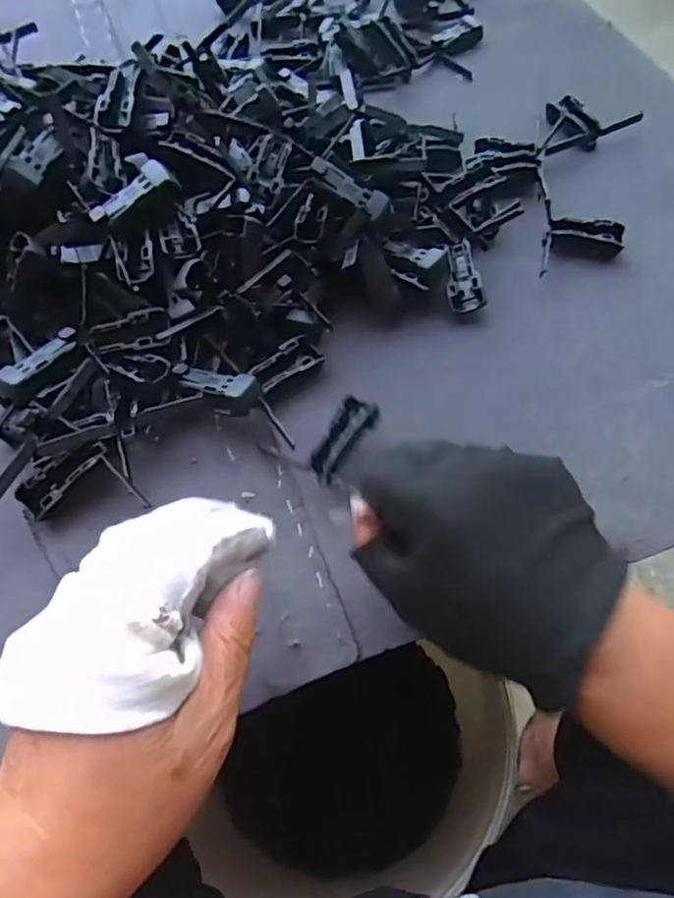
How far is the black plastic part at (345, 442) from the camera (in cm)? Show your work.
Edges: (367, 401), (319, 480)
Actual size ≈ 4.7 cm
Size in pixels = √((367 - 319)² + (480 - 401)²) = 92 px
Focal length ≈ 610 px
Distance from the camera = focal length · actual size / size in pixels = 610 · 4.7 / 92 = 31.2 cm
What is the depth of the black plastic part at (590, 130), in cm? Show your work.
Edges: (546, 124), (643, 113)
Actual size ≈ 7.2 cm
Size in pixels = √((643 - 546)² + (124 - 113)²) = 98 px
Distance from the camera = focal length · actual size / size in pixels = 610 · 7.2 / 98 = 44.8 cm
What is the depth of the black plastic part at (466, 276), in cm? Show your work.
Edges: (453, 244), (472, 313)
Actual size ≈ 4.4 cm
Size in pixels = √((472 - 453)² + (313 - 244)²) = 72 px
Distance from the camera = focal length · actual size / size in pixels = 610 · 4.4 / 72 = 37.3 cm
